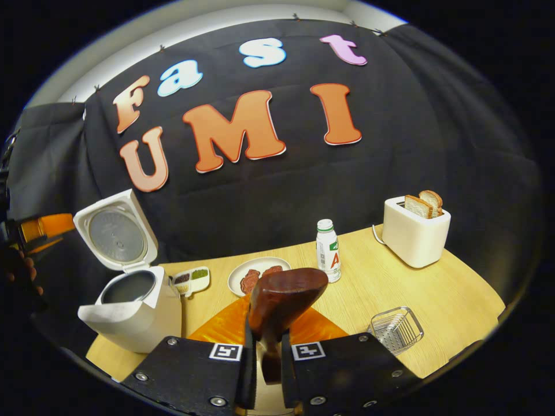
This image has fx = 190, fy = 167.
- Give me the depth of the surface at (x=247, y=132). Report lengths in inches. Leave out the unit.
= 24.9
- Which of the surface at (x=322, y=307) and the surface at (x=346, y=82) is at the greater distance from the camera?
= surface at (x=346, y=82)
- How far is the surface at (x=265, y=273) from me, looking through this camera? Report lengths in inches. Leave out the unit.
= 21.4
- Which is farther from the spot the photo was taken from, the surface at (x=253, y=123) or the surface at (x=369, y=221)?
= surface at (x=369, y=221)
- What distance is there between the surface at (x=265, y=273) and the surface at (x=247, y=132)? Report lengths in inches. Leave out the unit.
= 22.1
